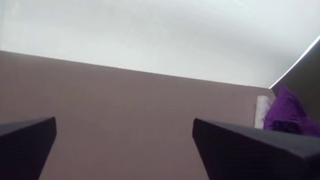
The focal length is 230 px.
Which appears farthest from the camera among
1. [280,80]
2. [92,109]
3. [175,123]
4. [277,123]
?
[280,80]

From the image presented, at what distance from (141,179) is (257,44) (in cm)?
70.2

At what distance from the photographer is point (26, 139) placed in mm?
75

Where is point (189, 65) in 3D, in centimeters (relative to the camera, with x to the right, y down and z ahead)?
(10.4, -8.6, 81.0)

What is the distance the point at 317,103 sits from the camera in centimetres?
166.5

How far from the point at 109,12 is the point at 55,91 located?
25.0cm

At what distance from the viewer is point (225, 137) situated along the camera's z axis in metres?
0.09

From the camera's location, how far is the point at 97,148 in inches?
15.05

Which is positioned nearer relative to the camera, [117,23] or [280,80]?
[117,23]

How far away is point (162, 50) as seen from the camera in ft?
2.33

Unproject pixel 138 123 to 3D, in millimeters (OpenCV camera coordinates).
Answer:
(-41, 68, 462)

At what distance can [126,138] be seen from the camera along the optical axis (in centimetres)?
42.6

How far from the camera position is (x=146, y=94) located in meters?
0.52

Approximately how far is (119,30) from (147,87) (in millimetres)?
179

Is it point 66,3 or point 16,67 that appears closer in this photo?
point 16,67

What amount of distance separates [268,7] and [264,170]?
78.6 cm

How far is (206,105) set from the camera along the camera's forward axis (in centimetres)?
61.4
